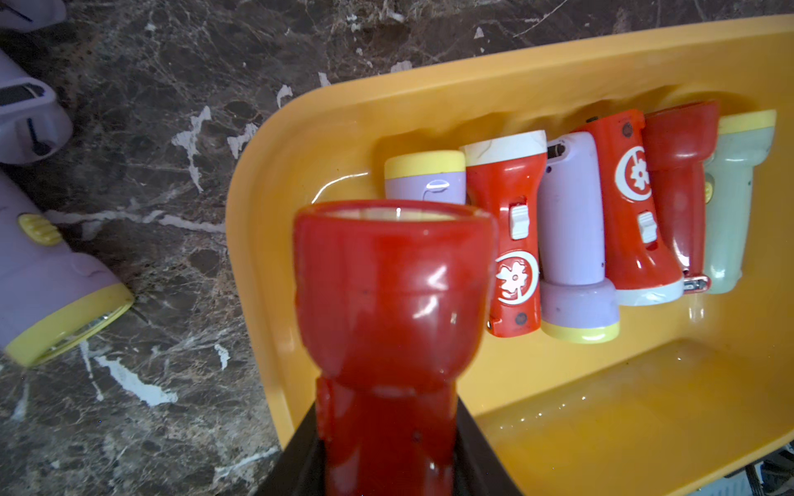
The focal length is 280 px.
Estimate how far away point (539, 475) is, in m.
0.193
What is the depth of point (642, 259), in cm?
17.4
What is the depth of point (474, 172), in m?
0.151
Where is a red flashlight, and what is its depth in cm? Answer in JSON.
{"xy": [395, 261], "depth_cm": 5.3}
